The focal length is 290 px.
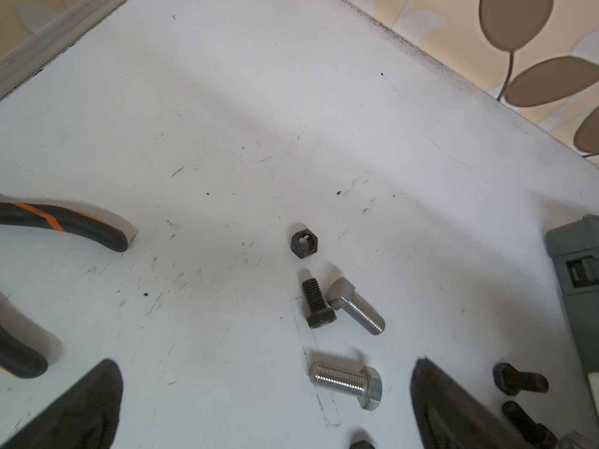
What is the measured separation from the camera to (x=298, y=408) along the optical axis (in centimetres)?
22.0

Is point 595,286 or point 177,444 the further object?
point 595,286

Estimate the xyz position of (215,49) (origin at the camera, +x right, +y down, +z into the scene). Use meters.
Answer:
(-0.091, -0.177, 0.299)

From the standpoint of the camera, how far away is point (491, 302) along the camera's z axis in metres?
0.32

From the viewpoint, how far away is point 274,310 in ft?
0.77

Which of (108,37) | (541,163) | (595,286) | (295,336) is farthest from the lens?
(541,163)

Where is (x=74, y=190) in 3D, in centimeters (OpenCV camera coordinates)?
(-17.5, -2.5, 20.7)

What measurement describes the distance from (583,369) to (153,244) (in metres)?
0.42

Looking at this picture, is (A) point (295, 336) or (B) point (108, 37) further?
(B) point (108, 37)

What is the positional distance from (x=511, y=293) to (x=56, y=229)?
41.6 cm

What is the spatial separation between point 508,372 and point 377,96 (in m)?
0.29

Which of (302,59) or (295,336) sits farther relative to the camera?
(302,59)

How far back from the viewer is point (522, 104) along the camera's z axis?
47.4cm

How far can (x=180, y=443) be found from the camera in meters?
0.19

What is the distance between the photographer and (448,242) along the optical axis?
324 mm

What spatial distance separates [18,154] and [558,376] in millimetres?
512

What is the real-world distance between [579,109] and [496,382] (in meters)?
0.40

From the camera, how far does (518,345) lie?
0.31 meters

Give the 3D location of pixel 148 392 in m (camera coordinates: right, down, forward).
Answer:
(-0.101, 0.104, 0.188)

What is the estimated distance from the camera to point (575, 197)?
0.43m

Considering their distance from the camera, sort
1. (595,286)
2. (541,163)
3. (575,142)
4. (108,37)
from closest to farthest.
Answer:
1. (108,37)
2. (595,286)
3. (541,163)
4. (575,142)

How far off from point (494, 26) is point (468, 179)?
208 millimetres

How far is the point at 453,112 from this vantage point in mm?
403
